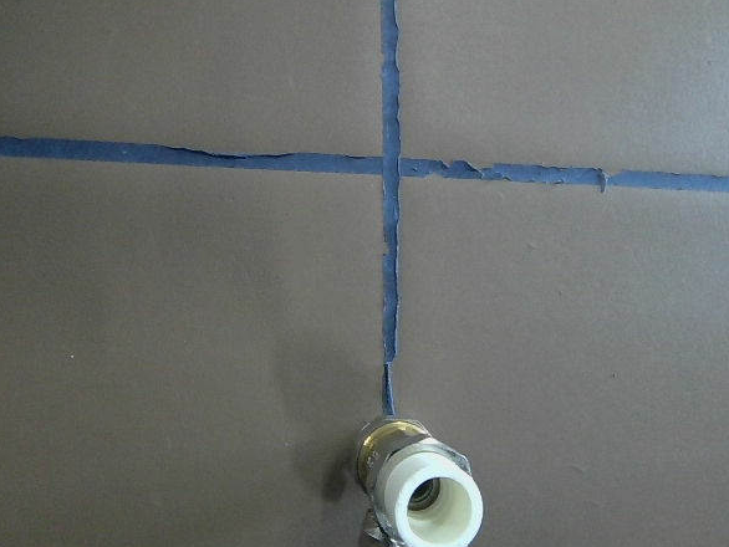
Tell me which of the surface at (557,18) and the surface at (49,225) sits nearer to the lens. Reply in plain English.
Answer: The surface at (49,225) is nearer the lens.
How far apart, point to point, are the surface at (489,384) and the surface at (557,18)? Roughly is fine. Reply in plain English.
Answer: I get 22 centimetres.
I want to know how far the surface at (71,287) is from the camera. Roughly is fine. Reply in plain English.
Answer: Close to 28 centimetres.
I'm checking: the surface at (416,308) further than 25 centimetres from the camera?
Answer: yes
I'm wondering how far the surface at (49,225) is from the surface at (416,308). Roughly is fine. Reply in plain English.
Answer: About 19 centimetres, straight-line.
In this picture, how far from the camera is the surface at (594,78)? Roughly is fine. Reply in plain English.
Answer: 34 centimetres.
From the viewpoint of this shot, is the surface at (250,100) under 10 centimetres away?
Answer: no
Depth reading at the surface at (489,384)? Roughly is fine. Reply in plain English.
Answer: About 31 centimetres.
